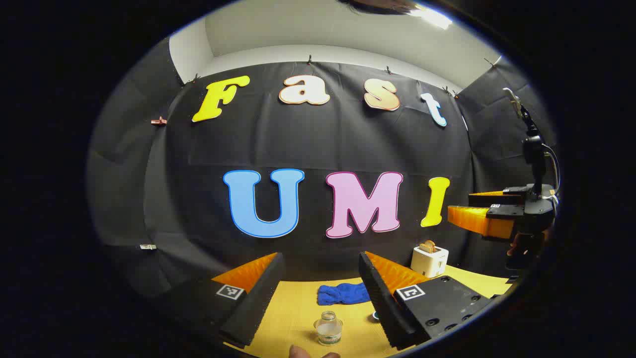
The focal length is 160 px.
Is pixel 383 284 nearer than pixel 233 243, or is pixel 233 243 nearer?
pixel 383 284

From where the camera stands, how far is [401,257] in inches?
27.56

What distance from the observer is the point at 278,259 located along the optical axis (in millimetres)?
133

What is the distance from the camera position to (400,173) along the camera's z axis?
2.179ft

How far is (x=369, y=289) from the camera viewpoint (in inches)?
3.67

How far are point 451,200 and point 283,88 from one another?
3.695 ft

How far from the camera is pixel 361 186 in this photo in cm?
63.8

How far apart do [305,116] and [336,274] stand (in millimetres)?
829

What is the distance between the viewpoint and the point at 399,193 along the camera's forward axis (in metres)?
0.664

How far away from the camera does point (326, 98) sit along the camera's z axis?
0.654m

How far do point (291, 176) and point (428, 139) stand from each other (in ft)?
2.366

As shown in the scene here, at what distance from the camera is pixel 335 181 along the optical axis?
620mm

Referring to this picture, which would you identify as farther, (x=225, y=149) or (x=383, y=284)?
(x=225, y=149)

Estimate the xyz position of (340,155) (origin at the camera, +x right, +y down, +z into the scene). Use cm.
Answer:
(7.2, -12.0, 63.2)

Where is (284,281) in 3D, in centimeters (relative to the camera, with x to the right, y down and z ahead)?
(-18.2, 55.0, 63.3)

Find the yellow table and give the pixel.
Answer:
[298, 308]

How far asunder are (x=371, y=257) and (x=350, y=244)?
22.45 inches

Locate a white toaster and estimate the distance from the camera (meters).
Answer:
[429,260], 0.555 meters
